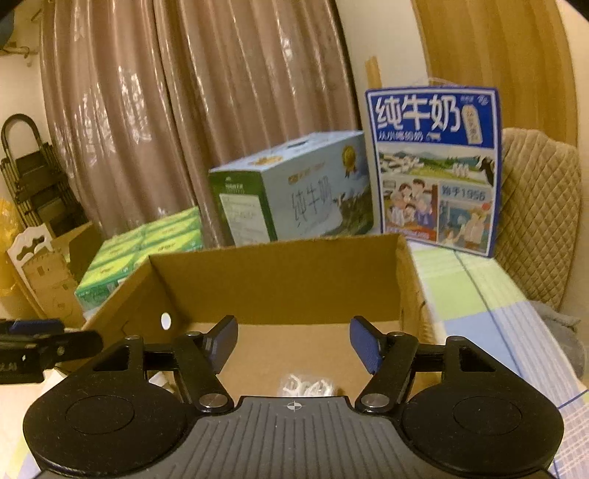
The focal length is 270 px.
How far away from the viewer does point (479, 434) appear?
0.038 meters

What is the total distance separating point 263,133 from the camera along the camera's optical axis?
1.210 meters

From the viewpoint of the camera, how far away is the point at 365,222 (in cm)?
53.8

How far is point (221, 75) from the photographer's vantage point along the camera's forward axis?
3.670 feet

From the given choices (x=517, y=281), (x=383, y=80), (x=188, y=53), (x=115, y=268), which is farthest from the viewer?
(x=188, y=53)

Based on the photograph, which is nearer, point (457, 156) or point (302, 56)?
point (457, 156)

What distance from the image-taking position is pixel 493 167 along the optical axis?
0.315m

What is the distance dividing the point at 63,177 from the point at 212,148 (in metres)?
1.186

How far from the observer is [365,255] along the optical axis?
28.7 centimetres

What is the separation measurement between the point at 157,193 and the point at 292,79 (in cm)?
94.2

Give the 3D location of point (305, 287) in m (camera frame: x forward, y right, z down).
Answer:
(0.326, 0.014, 0.039)

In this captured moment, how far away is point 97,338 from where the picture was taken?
147 millimetres

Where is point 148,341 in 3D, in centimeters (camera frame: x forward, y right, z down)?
(32.9, -19.9, 11.9)

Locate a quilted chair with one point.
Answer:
(534, 214)

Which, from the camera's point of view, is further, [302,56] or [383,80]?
[302,56]

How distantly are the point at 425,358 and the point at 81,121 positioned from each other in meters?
1.906

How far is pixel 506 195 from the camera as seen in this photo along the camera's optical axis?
431 millimetres

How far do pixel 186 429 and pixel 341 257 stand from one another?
0.853ft
